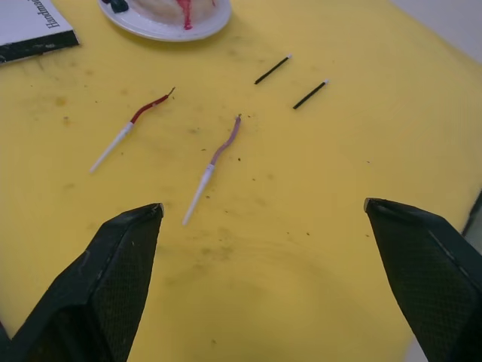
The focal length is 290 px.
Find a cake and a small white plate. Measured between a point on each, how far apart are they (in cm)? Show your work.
Cake: pixel (184, 13), depth ≈ 23.8 cm
Small white plate: pixel (129, 20), depth ≈ 24.3 cm
Difference in the image plane ≈ 4.8 cm
Depth difference = 24.3 - 23.8 = 0.5 cm
Straight-line distance = √(difference in the image plane² + depth difference²) = √(4.8² + 0.5²) = 4.8 cm
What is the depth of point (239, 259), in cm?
18.3
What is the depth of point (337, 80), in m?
0.288
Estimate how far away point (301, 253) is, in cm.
19.2
